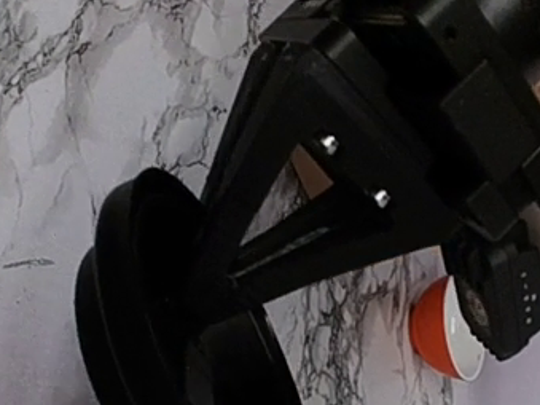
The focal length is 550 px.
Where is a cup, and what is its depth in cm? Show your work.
Location: (445, 342)
Edges: (424, 293), (464, 381)
Apparent span = √((464 − 424)² + (381 − 293)²) = 97 px
Physical span ≈ 9.8 cm
Depth = focal length × physical span / apparent span = 550 × 9.8 / 97 = 55.6 cm
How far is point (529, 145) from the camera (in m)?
0.120
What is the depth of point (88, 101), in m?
0.285
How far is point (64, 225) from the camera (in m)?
0.265
